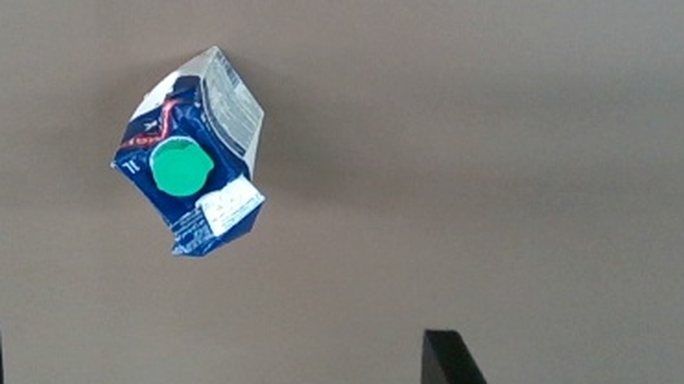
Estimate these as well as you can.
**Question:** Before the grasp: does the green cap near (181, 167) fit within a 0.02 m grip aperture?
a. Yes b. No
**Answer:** b

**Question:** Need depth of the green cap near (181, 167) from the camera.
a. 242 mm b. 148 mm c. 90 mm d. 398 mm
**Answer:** d

